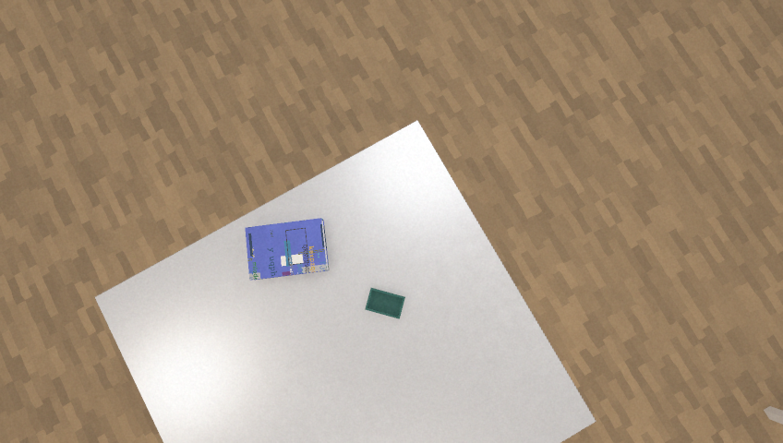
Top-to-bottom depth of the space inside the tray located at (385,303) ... 0.009 m
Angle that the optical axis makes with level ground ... 83°
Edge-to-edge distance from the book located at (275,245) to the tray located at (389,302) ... 0.107 m
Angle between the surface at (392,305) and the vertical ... 90°
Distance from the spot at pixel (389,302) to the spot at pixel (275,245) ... 0.292 m
